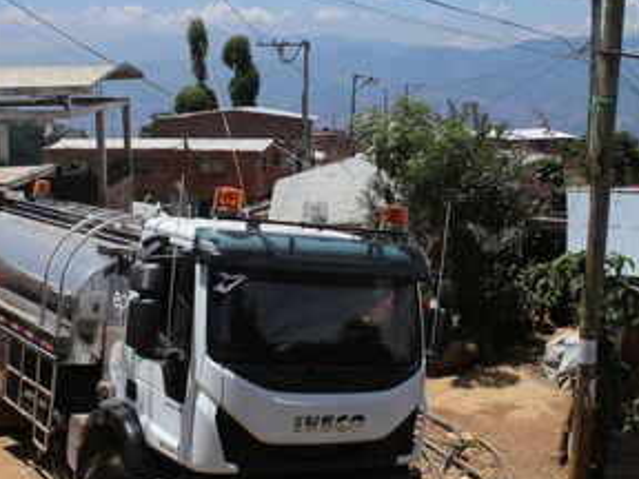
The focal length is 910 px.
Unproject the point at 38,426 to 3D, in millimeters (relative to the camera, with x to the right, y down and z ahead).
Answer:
(-2646, 1767, 8452)

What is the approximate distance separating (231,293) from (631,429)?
4926mm

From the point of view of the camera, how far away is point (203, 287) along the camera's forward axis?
6175 millimetres

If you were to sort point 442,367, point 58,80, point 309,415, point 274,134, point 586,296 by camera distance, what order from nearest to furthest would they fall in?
point 309,415, point 586,296, point 442,367, point 58,80, point 274,134

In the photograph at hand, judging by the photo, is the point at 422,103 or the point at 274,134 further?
the point at 274,134

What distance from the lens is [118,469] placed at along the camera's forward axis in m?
6.79

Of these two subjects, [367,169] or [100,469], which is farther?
[367,169]

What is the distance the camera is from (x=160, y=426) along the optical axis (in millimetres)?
6398

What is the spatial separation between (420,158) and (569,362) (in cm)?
493

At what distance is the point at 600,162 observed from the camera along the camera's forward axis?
8581mm

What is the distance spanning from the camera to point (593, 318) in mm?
8699

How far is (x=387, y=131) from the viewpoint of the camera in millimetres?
16405

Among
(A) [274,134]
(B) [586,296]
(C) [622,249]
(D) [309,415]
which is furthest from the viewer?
(A) [274,134]

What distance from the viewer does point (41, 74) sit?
69.2 ft

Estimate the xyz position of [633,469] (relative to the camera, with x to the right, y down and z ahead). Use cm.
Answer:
(307, 225, 893)

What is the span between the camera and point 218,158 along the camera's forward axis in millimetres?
44768

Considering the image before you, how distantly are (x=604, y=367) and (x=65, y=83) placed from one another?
563 inches

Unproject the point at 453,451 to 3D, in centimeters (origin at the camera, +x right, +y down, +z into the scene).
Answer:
(154, 244, 1046)

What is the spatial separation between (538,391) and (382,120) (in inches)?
237

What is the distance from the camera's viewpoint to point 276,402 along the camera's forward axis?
19.8ft

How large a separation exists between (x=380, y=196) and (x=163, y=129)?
4051 cm

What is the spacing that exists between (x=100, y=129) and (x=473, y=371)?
40.5 feet

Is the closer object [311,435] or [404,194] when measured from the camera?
[311,435]
